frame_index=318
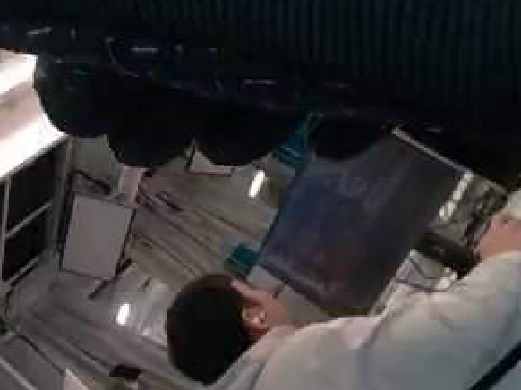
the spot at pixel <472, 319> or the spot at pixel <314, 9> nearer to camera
The spot at pixel <314, 9>.
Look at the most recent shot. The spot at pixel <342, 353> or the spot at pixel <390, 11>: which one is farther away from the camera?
The spot at pixel <342, 353>.
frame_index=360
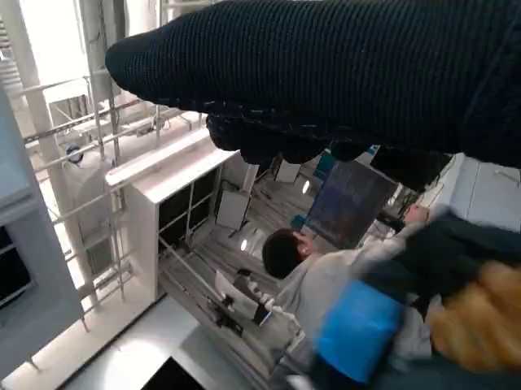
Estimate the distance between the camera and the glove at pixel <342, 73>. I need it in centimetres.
6.2 cm.
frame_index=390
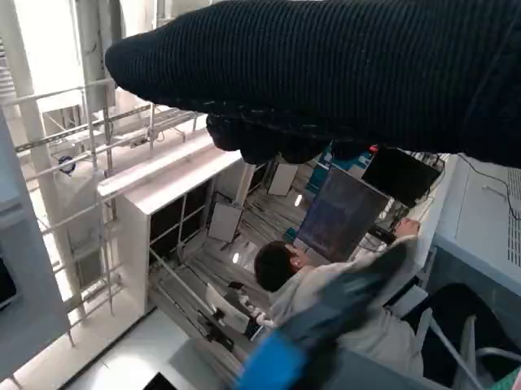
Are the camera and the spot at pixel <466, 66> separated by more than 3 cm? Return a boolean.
True
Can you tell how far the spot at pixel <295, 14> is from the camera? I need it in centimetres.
6.4 cm.
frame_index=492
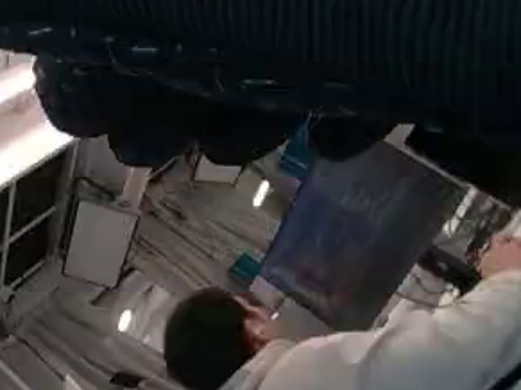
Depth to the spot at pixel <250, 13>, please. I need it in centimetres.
6.5 cm.
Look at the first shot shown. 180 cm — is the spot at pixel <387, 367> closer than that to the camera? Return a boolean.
True
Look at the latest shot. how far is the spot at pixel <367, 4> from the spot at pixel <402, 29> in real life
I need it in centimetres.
0.3 cm.
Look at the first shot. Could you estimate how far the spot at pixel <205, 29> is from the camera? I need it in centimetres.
7.2 cm.
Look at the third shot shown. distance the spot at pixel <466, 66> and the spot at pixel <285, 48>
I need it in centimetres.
3.1 cm.
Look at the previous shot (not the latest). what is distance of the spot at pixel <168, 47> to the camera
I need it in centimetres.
7.6 cm.
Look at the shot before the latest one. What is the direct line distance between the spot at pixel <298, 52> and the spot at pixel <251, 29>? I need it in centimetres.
1.1 cm.
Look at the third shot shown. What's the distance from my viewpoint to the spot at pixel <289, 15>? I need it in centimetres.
6.5 cm.
